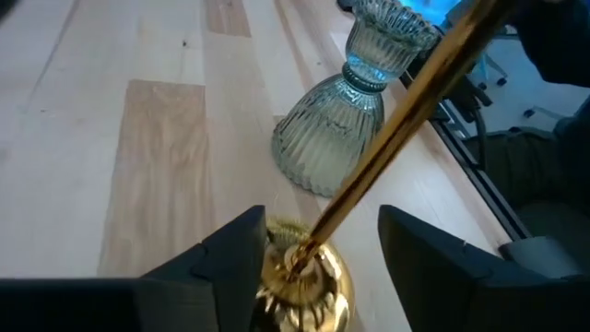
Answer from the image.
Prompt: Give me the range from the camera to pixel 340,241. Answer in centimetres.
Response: 16.2 cm.

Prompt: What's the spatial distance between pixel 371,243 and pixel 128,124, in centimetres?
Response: 15.4 cm.

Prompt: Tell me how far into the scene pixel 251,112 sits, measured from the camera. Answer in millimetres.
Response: 207 mm.

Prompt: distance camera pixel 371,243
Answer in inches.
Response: 6.6 in.

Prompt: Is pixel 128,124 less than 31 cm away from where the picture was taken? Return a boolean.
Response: True

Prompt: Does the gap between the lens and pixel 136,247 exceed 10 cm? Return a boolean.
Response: True

